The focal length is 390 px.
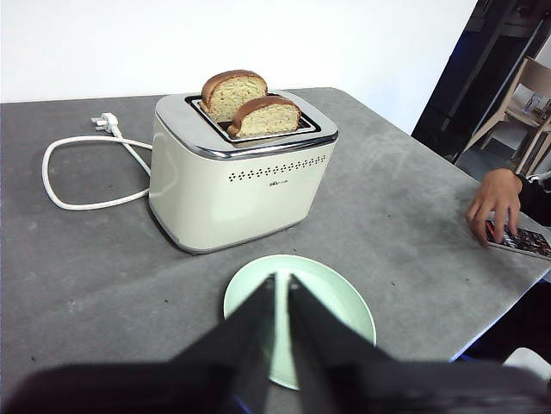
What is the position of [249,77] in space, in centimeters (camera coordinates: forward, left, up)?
(53.4, 4.4, 17.8)

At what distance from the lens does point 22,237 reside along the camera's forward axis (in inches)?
19.88

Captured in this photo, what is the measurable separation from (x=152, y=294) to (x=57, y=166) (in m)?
0.299

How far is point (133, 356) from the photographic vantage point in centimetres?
42.4

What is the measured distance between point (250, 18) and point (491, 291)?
0.781m

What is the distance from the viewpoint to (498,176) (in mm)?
816

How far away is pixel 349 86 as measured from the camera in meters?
1.347

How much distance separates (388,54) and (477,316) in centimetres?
103.3

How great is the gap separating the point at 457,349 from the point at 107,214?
0.536 m

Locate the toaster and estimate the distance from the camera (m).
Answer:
(237, 178), 0.480 m

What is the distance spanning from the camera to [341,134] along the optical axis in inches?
39.60

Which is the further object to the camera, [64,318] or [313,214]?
[313,214]

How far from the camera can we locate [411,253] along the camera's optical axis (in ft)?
2.278

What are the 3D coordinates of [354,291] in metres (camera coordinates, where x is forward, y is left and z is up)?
(0.544, -0.101, -0.116)

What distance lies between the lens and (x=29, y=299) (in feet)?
1.451

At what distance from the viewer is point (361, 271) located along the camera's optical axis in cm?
62.4

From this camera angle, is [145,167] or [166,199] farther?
[145,167]
